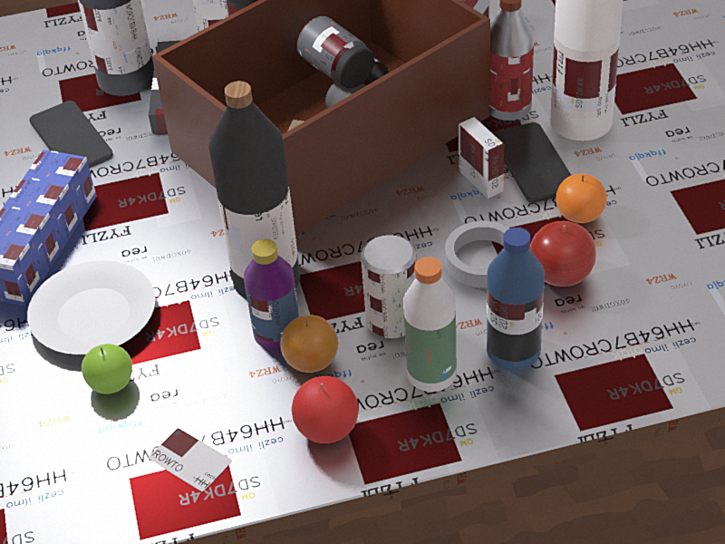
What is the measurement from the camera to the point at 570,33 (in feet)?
6.171

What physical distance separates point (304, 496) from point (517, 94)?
70.6 centimetres

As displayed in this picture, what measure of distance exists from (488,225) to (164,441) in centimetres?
51.1

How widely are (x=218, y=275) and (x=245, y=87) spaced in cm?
31.9

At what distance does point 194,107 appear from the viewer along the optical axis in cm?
189.2

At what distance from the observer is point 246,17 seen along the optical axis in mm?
1983

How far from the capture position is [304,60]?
2109 mm

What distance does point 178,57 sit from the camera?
6.356ft

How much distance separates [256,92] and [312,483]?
688mm

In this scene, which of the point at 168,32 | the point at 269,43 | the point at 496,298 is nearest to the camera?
the point at 496,298

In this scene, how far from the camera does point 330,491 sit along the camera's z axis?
1608mm

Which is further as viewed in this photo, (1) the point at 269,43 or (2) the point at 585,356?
(1) the point at 269,43

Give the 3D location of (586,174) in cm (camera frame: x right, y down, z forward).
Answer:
(29.5, -12.8, 187.0)

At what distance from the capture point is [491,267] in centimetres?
163.9

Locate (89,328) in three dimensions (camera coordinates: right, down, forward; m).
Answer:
(-0.346, 0.072, 1.800)

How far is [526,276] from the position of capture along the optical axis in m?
1.617

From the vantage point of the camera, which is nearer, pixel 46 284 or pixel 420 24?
pixel 46 284
